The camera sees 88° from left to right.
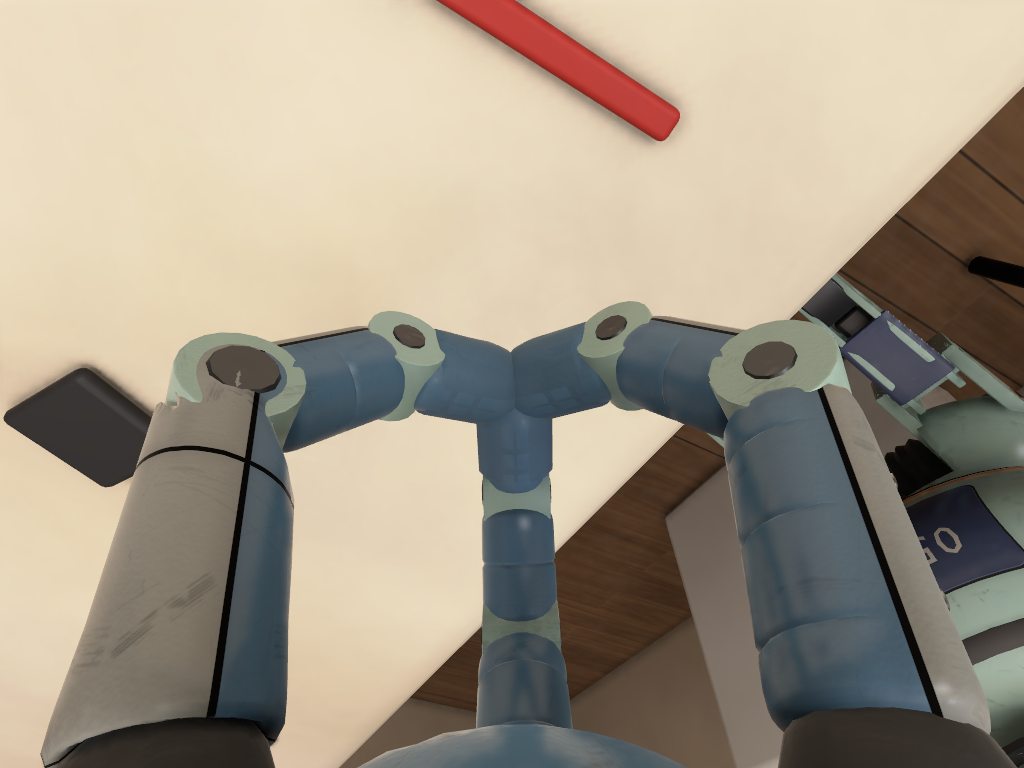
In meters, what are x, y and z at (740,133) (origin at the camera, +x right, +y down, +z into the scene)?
(0.086, -0.094, 0.200)

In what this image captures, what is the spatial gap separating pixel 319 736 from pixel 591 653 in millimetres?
1723

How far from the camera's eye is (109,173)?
20.8cm

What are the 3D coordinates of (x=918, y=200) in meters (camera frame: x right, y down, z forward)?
(0.754, -0.340, 0.987)

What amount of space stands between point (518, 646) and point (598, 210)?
0.167 meters

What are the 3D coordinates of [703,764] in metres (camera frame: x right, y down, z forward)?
(0.585, 1.162, 1.626)

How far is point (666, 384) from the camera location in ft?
0.295

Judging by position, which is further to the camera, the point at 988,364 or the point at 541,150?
the point at 988,364

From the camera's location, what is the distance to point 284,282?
0.777 ft

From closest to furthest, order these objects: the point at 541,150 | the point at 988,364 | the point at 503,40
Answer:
the point at 503,40
the point at 541,150
the point at 988,364

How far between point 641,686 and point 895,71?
2.203 meters

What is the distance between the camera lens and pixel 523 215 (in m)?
0.219

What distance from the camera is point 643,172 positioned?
20.8 cm

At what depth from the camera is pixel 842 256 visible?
23.8 cm

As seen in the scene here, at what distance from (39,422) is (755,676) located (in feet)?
4.079

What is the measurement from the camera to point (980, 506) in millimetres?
439

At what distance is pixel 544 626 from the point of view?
0.394ft

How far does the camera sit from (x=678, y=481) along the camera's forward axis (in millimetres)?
1458

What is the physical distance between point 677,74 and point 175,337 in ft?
0.804

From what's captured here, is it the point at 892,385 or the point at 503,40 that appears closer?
the point at 503,40

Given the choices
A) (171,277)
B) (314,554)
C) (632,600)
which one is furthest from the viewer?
(632,600)

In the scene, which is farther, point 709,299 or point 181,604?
point 709,299

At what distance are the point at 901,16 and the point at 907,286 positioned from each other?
1147 millimetres
